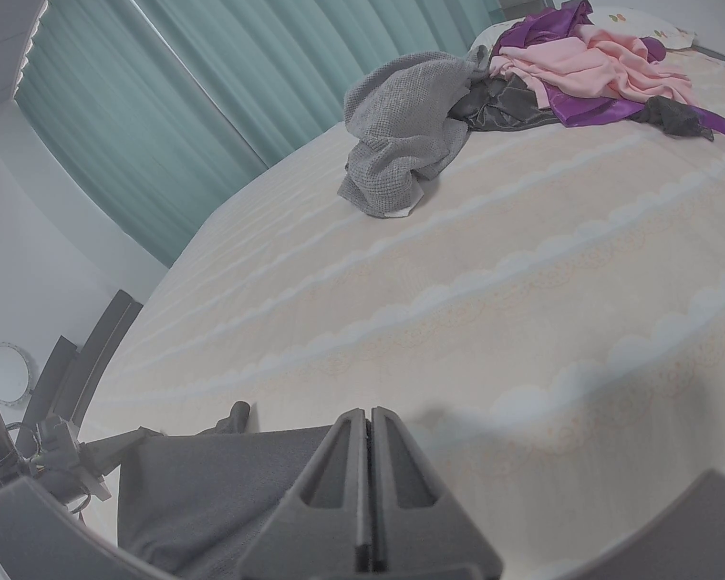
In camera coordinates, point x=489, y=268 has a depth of 143 millimeters.
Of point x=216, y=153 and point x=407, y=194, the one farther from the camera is point x=216, y=153.
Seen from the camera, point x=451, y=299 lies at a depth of 145 millimeters.
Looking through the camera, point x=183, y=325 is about 369 millimeters away.
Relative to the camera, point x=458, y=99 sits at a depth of 254 millimeters.
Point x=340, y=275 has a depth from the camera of 218 millimeters.
